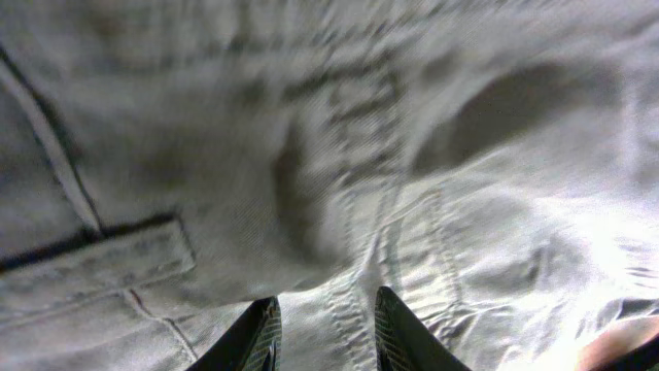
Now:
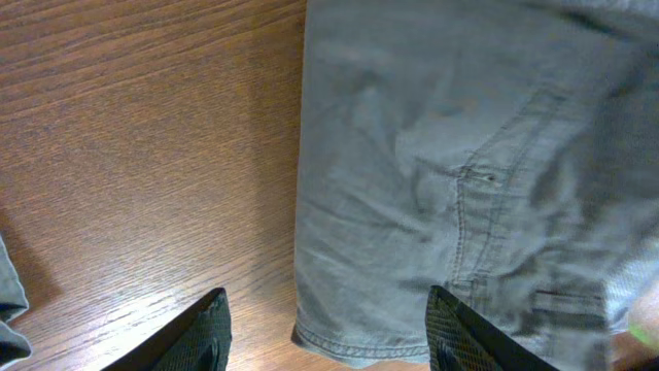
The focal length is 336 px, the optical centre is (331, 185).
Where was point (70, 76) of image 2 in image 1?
out of view
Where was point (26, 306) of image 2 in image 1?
out of view
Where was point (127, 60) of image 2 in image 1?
out of view
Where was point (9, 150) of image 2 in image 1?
out of view
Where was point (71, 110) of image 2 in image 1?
out of view
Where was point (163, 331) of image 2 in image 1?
on the gripper
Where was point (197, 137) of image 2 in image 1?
out of view
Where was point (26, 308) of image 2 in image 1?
out of view
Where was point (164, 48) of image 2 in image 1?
out of view
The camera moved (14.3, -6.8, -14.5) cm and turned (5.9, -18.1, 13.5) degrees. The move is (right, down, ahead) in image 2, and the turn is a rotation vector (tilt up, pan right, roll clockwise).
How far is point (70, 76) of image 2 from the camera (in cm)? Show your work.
Same point in image 1: out of view, so can't triangulate
Depth by eye ≈ 18.8 cm
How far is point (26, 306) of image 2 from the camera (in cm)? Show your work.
Same point in image 1: out of view, so can't triangulate
Depth by eye ≈ 22.4 cm
